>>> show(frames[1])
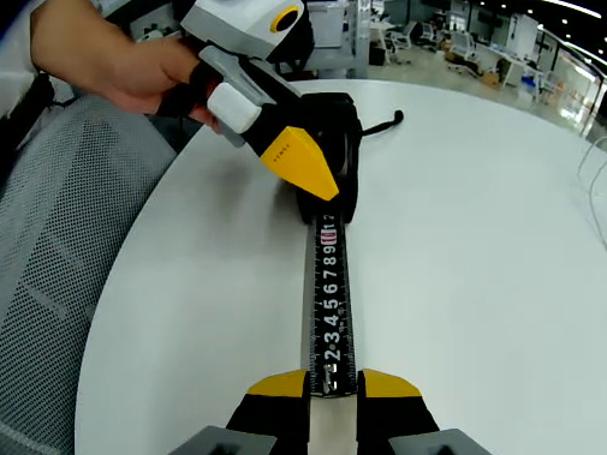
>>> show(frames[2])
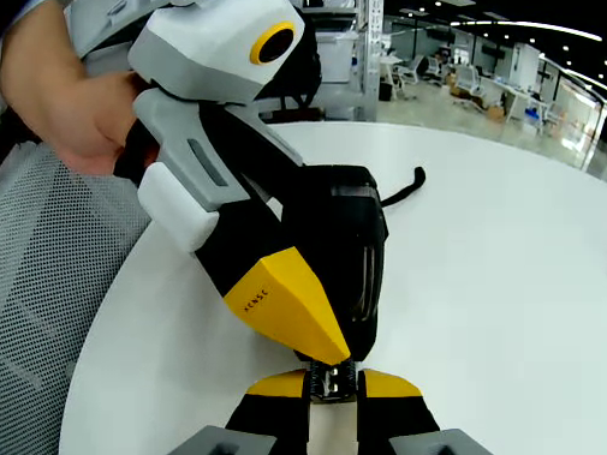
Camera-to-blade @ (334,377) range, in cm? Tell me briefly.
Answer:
11.1 centimeters from the camera.
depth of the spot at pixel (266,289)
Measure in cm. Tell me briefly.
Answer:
It's about 7.9 centimeters away.
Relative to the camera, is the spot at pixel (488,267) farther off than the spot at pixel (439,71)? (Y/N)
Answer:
N
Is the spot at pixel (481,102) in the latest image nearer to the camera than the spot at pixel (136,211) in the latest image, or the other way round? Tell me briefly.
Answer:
the spot at pixel (136,211) in the latest image
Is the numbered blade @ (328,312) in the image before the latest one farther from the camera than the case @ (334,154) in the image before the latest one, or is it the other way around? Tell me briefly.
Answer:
The case is the more distant one.
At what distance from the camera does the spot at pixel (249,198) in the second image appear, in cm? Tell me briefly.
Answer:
Looks like 9.2 centimeters.
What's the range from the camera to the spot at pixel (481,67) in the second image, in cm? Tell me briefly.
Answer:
About 357.7 centimeters.
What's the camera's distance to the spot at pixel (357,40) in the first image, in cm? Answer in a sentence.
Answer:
The camera is 75.2 centimeters from the spot at pixel (357,40) in the first image.
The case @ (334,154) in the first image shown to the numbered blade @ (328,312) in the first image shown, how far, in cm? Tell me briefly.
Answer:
About 11.0 centimeters, straight-line.
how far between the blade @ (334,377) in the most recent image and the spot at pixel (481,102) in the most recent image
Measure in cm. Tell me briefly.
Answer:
499.9 centimeters
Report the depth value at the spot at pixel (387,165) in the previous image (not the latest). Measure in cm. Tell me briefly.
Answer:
It's roughly 25.3 centimeters from the lens.
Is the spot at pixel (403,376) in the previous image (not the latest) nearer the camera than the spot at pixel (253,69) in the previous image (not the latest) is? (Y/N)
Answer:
Y
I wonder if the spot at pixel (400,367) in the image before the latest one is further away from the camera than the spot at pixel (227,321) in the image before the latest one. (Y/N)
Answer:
N
